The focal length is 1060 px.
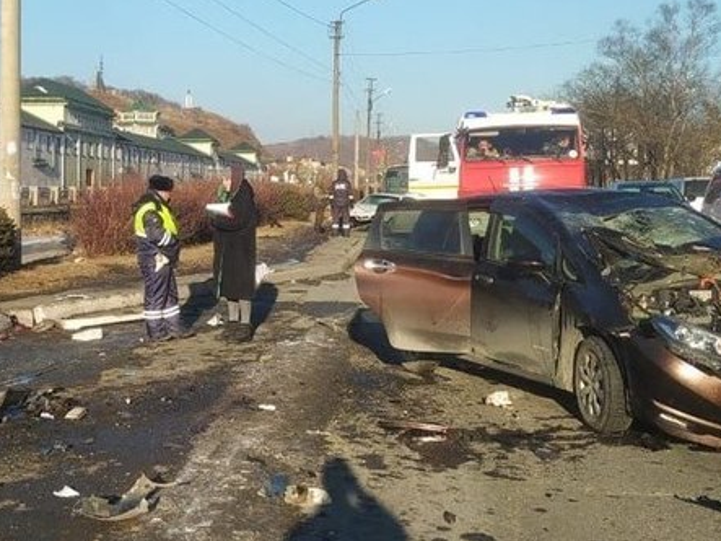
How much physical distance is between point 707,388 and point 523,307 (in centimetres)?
188

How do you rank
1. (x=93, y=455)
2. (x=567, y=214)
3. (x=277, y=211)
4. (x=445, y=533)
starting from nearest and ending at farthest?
(x=445, y=533) → (x=93, y=455) → (x=567, y=214) → (x=277, y=211)

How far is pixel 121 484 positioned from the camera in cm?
595

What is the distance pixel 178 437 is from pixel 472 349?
8.98ft

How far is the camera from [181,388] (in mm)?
8662

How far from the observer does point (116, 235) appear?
2104 centimetres

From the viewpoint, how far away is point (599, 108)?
66.6m

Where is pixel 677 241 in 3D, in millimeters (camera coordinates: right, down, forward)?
(2323, -209, 7918)

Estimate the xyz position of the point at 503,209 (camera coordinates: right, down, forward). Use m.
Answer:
(1.16, -0.50, 8.71)

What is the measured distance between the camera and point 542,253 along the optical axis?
7.95 metres

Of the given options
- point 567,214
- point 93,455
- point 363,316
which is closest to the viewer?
point 93,455

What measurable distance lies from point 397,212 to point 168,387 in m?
2.79

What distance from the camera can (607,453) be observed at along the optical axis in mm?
6834

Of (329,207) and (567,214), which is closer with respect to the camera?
(567,214)

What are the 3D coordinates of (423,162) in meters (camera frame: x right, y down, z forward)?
(1.57, -2.69, 26.49)

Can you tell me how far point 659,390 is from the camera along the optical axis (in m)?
6.54

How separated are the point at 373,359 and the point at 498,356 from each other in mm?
2312

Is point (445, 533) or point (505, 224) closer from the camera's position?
point (445, 533)

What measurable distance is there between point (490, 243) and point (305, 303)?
20.8 ft

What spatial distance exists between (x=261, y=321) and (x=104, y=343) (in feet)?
7.09

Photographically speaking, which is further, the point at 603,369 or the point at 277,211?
the point at 277,211

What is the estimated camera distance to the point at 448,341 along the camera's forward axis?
8939 mm

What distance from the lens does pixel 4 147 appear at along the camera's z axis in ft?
54.9
